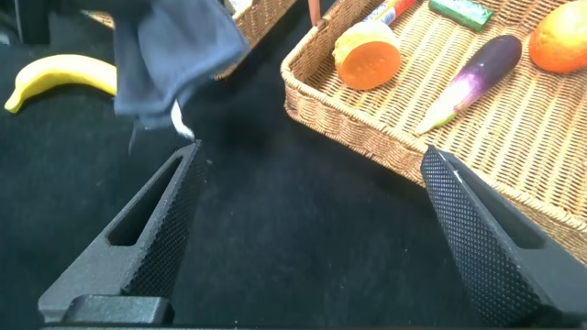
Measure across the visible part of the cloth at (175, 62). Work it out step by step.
Actual span ~ 10.5 cm
Endpoints: (115, 65), (237, 60)
Apparent span = sqrt((237 - 115)**2 + (65 - 60)**2) = 122 px
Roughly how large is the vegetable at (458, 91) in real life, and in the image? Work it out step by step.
Actual span ~ 16.9 cm
Endpoints: (414, 131), (517, 39)
Apparent span = sqrt((517 - 414)**2 + (131 - 39)**2) = 138 px
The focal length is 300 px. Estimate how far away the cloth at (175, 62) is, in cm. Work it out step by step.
Distance from the camera = focal length * actual span / apparent span = 300 * 10.5 / 122 = 25.8 cm
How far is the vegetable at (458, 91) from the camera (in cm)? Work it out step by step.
Distance from the camera = focal length * actual span / apparent span = 300 * 16.9 / 138 = 36.7 cm
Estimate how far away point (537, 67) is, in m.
0.39
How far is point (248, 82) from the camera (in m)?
0.41
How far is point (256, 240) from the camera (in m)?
0.32
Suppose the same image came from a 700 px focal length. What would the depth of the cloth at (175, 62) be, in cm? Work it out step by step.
Distance from the camera = focal length * actual span / apparent span = 700 * 10.5 / 122 = 60.2 cm
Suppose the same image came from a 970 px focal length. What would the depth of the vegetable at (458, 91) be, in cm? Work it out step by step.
Distance from the camera = focal length * actual span / apparent span = 970 * 16.9 / 138 = 118.8 cm
